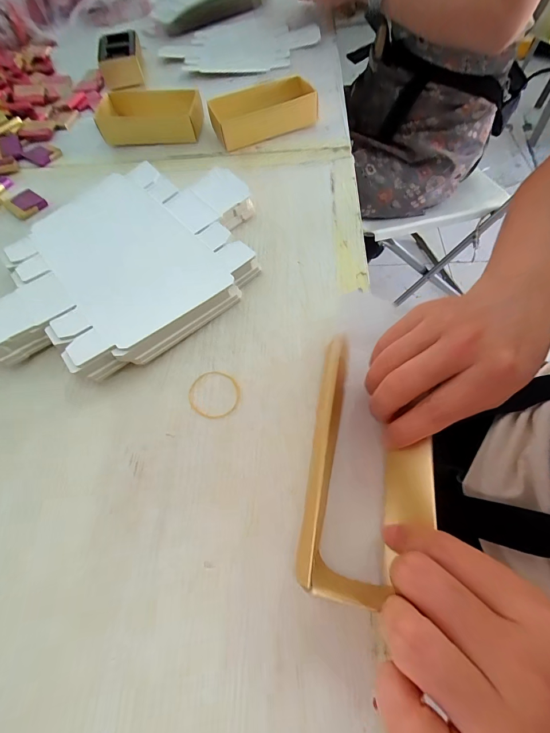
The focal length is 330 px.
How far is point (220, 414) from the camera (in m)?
0.23
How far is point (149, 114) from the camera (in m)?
0.38
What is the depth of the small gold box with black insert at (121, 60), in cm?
48.8
